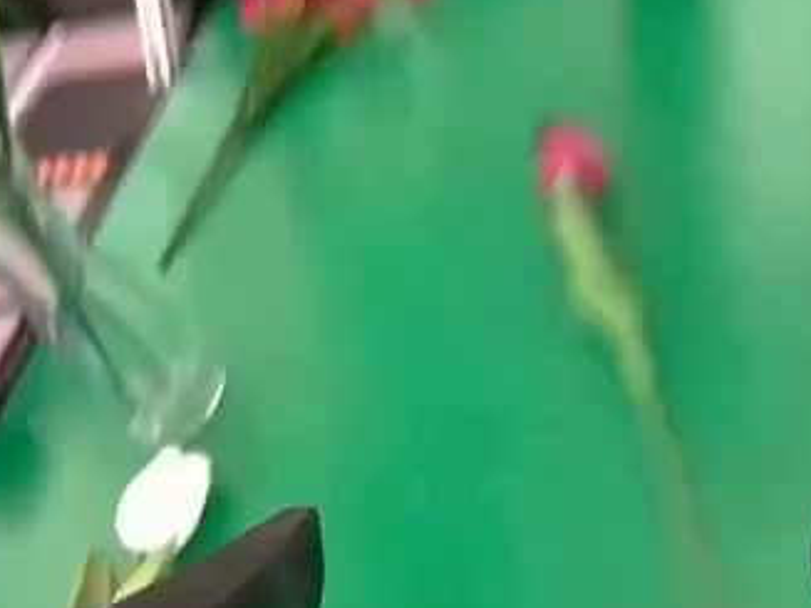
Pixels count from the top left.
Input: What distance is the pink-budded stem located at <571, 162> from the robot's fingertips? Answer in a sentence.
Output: The pink-budded stem located at <571, 162> is located 0.319 metres from the end effector's fingertips.
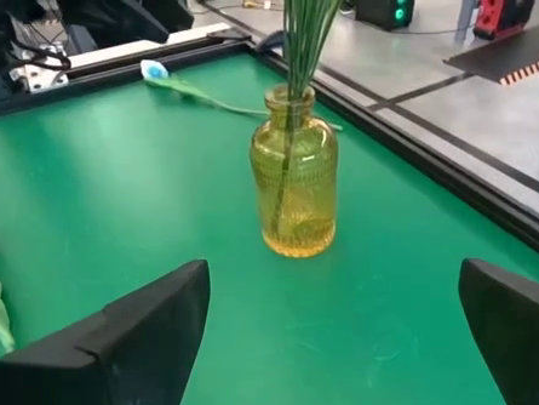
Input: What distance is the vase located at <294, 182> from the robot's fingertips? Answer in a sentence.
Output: The vase located at <294, 182> is located 0.161 metres from the end effector's fingertips.
